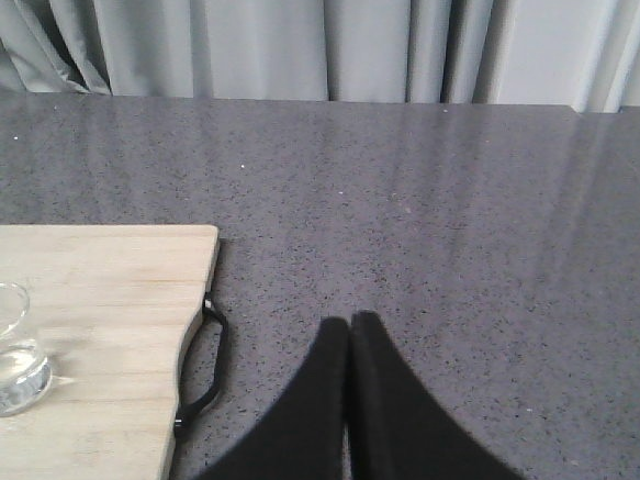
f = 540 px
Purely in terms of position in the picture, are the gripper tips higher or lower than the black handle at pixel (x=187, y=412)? Higher
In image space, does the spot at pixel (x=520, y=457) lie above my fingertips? No
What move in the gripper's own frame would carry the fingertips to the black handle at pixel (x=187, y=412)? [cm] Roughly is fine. Left by 10 cm / down by 15 cm / forward by 16 cm
